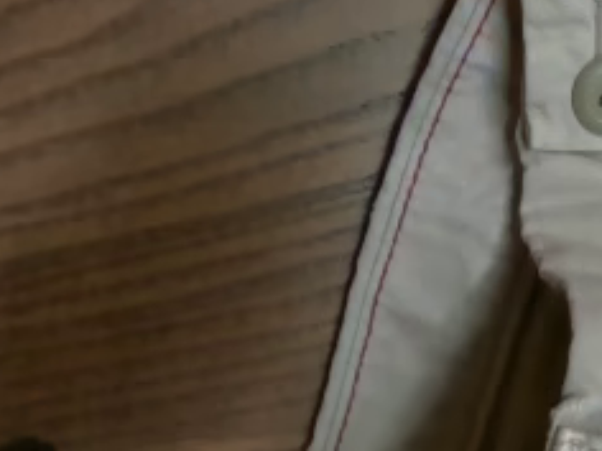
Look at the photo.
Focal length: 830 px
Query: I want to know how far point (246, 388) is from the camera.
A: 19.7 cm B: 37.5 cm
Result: A
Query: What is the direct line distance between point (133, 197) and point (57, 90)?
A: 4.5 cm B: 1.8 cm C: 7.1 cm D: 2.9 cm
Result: D
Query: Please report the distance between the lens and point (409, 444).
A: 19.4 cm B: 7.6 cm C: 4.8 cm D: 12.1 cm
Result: A
